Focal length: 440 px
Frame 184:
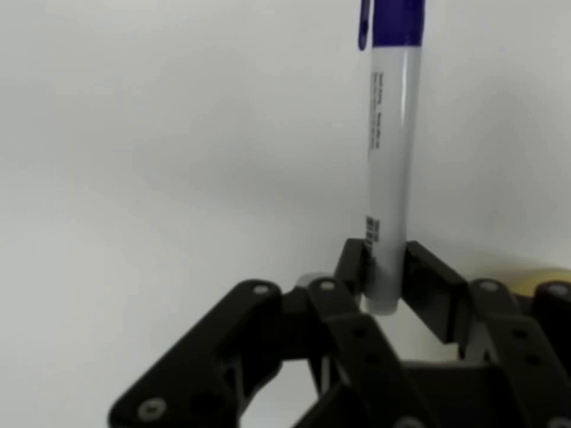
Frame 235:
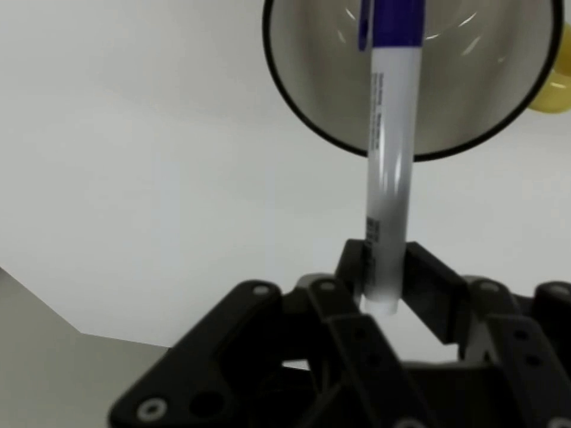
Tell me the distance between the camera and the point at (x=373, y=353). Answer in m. 0.090m
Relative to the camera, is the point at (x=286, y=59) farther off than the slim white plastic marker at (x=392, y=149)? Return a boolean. true
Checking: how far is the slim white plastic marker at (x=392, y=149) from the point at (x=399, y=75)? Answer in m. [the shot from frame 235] 0.023m
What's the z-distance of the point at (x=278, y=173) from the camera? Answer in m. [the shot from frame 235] 0.334m
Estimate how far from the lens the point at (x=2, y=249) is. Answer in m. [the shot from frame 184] 0.338m
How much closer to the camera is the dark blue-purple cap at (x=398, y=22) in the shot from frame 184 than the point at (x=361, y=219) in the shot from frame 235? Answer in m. 0.222m
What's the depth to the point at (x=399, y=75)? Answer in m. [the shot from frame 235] 0.135m
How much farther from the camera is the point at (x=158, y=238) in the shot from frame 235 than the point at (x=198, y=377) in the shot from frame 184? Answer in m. 0.362m
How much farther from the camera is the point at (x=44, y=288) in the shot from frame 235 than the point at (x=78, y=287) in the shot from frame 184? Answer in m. 0.307m
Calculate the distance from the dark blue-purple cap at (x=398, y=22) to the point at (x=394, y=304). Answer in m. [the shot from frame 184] 0.098m
